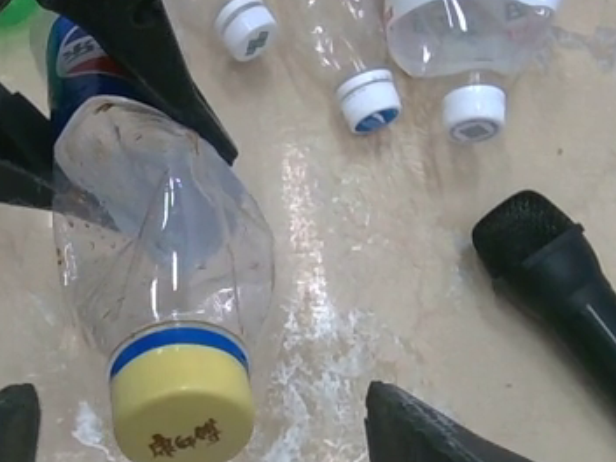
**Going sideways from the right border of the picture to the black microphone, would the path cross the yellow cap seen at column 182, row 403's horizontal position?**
no

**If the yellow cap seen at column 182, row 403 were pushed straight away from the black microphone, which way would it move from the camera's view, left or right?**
left

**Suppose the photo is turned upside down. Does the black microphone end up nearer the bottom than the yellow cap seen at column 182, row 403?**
yes

